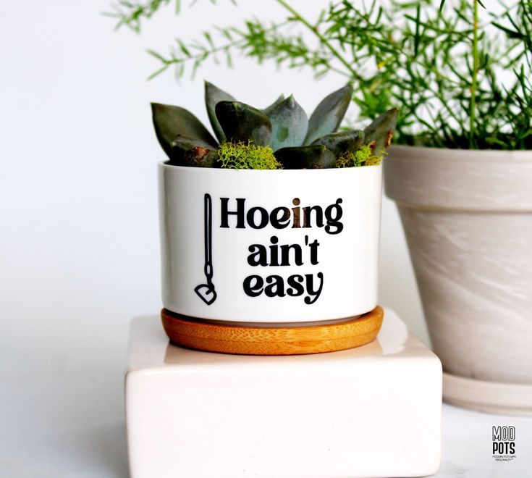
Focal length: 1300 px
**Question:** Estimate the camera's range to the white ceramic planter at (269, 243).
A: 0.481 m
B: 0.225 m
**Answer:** A: 0.481 m

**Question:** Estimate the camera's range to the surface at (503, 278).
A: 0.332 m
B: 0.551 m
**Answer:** B: 0.551 m

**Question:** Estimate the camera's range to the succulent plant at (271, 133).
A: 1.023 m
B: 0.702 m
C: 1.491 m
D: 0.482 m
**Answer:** D: 0.482 m

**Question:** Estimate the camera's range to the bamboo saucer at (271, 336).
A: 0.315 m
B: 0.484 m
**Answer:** B: 0.484 m

